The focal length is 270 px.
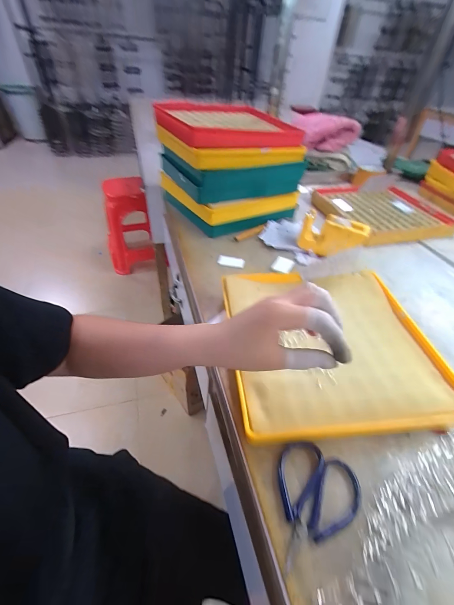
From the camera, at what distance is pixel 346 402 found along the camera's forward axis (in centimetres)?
31.7

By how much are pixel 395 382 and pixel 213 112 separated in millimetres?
765

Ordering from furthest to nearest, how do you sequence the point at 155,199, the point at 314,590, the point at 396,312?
the point at 155,199 > the point at 396,312 > the point at 314,590

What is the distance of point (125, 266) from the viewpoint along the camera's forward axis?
182.4 centimetres

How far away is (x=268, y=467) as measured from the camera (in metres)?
0.27

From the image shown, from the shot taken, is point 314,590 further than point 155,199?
No

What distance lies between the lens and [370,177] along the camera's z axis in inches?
34.96

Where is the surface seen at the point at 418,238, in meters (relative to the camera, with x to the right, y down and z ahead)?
(0.461, -0.148, 0.683)

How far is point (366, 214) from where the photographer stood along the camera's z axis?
0.79 metres

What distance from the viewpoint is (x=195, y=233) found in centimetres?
66.7

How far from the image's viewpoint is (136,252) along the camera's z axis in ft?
5.81

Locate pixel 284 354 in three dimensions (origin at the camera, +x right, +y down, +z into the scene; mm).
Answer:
(49, 46, 231)

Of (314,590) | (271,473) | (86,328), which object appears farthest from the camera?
(86,328)

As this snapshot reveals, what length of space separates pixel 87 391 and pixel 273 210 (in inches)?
37.57

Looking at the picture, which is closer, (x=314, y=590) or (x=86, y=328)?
(x=314, y=590)

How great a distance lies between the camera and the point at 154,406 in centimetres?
106.4

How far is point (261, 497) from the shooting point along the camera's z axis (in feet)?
0.82

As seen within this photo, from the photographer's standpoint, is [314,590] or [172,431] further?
[172,431]

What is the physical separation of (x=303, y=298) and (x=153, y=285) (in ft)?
5.81

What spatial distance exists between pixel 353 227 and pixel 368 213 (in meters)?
0.28

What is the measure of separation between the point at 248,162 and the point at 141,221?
1.41 m

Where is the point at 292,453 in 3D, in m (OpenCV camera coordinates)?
(0.071, 0.168, 0.284)

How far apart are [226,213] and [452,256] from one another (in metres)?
0.56
